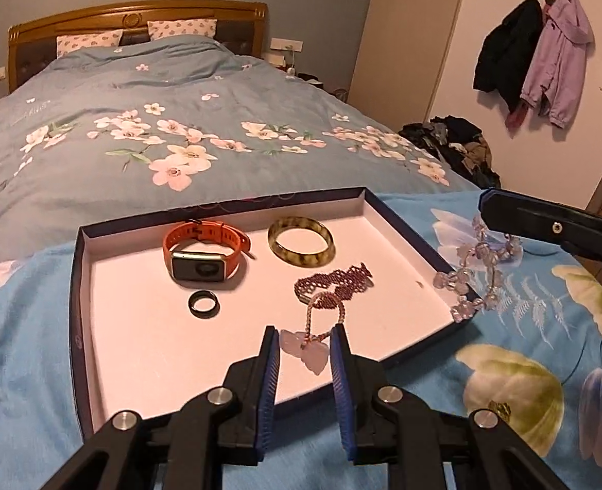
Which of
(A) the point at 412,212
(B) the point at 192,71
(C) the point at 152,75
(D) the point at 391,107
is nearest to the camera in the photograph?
(A) the point at 412,212

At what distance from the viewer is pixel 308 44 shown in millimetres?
2111

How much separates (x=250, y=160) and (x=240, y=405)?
54.9 centimetres

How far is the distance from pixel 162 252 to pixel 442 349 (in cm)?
24.9

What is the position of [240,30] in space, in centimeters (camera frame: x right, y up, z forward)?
(-40.6, 143.0, 174.1)

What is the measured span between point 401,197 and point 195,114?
0.654 m

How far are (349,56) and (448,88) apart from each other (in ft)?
3.365

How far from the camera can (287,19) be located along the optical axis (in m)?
1.905

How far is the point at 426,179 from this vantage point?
2.341 feet

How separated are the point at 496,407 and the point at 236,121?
34.04 inches

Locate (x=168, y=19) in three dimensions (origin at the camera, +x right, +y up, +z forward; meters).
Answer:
(-0.825, 1.410, 1.485)

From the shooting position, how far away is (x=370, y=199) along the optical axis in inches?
13.74

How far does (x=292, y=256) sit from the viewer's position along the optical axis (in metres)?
0.274

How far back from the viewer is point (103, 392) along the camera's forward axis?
153mm

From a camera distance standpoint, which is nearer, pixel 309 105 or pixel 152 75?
pixel 309 105

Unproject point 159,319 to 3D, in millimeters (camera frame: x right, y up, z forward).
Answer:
(-101, -52, 206)

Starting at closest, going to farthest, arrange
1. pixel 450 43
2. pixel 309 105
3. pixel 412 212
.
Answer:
pixel 412 212
pixel 309 105
pixel 450 43

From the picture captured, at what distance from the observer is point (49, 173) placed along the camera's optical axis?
396 millimetres

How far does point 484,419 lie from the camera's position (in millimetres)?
61

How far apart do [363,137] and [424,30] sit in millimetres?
1521

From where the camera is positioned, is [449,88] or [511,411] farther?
[449,88]

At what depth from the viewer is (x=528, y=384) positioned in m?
0.205

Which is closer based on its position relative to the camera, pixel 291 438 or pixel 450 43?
pixel 291 438
